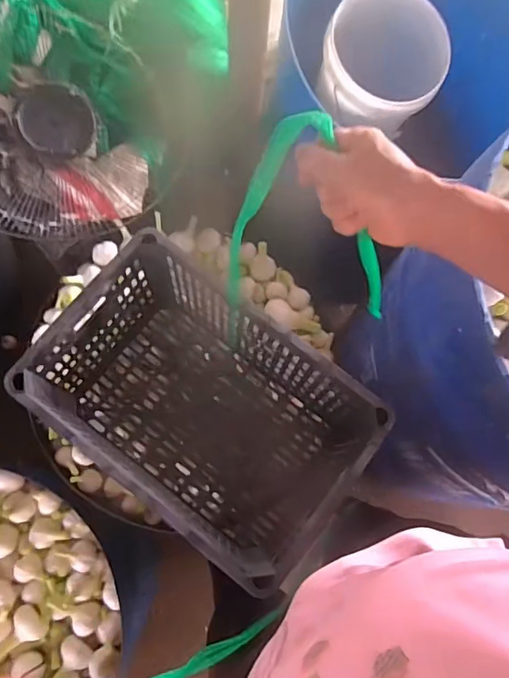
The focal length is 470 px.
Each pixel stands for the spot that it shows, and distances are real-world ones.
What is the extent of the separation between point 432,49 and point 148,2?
51.8 cm

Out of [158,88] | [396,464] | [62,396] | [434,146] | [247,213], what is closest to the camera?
[247,213]

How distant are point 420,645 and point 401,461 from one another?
72.7 cm

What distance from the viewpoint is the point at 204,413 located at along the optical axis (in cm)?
83.1

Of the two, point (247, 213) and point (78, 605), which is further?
point (78, 605)

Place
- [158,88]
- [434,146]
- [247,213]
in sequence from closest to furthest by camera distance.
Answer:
[247,213]
[158,88]
[434,146]

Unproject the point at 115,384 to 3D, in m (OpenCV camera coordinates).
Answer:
(-0.247, 0.083, 0.824)

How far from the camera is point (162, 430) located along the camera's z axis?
810mm

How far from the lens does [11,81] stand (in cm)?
77.4

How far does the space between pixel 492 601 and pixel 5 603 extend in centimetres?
91.2

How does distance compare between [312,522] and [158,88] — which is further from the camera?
[158,88]

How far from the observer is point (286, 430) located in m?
0.822

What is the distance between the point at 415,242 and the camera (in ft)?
1.269

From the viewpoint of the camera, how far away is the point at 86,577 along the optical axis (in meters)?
0.829

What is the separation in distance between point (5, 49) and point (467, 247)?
0.781 m

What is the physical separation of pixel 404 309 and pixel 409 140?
0.589 m

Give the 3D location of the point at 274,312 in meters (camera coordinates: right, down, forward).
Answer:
(0.036, -0.046, 0.897)

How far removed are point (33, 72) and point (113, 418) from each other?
57.3 cm

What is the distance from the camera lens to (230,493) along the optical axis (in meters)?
0.829

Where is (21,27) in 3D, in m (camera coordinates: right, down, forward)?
(-0.357, -0.470, 0.768)

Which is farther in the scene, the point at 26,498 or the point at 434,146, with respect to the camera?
the point at 434,146

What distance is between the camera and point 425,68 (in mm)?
954

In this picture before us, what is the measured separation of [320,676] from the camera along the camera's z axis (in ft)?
0.684
